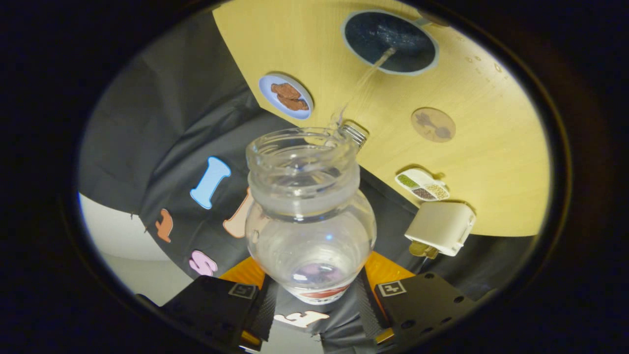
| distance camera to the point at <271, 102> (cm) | 45 |
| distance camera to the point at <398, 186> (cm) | 52 |
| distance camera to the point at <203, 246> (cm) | 66 |
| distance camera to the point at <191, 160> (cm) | 67 |
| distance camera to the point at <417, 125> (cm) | 24 |
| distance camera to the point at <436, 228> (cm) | 33 |
